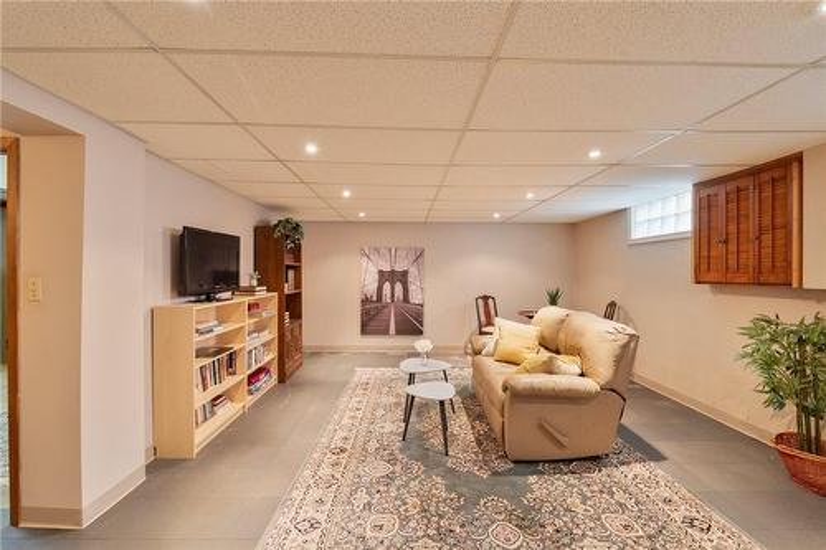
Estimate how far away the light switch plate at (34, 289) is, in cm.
204.9
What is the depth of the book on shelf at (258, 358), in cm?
411.7
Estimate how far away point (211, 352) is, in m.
3.355
